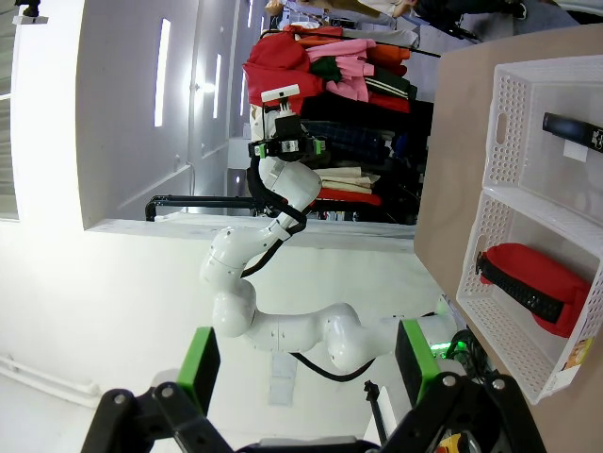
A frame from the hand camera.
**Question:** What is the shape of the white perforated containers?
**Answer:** The white perforated containers are rectangular.

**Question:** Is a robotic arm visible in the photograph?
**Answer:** Yes, a robotic arm is visible in the photograph.

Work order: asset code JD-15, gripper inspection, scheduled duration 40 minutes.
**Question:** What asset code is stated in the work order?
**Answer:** The asset code stated in the work order is JD-15.

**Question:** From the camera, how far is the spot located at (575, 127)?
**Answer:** Looks like 0.33m.

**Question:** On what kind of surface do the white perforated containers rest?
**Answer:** A plain brown surface

